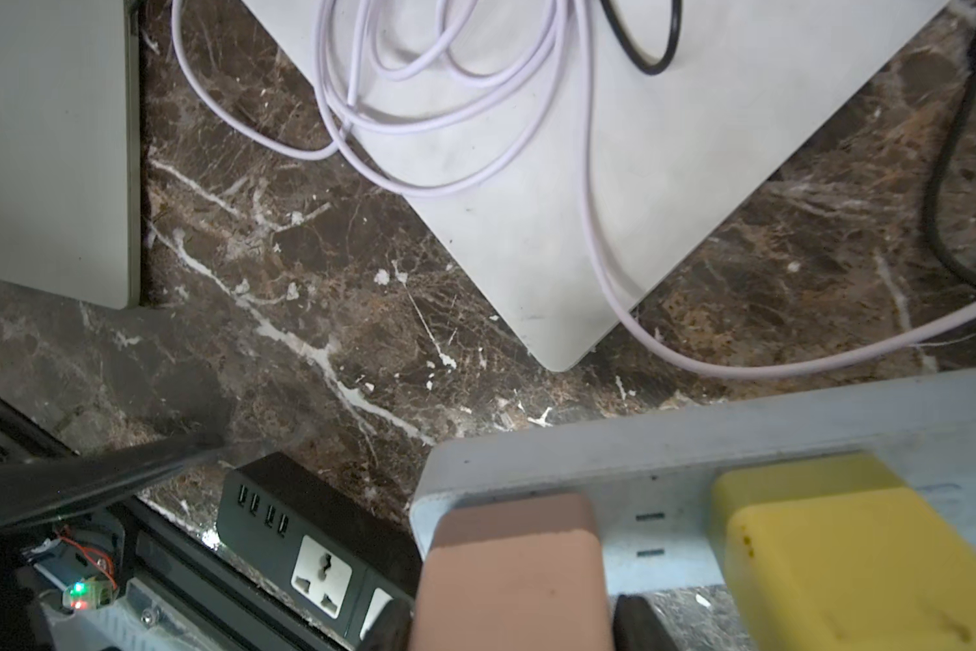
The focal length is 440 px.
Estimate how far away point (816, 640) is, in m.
0.074
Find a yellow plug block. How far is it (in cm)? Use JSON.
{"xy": [880, 614], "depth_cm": 7.5}
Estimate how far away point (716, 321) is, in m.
0.185
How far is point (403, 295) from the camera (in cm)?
23.4
